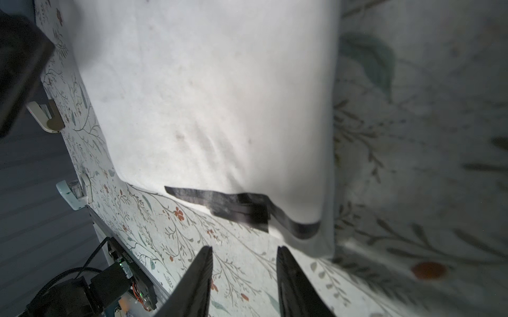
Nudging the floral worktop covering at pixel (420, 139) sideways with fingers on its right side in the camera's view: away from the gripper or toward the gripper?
toward the gripper
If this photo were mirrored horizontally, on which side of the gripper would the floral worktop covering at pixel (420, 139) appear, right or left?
left
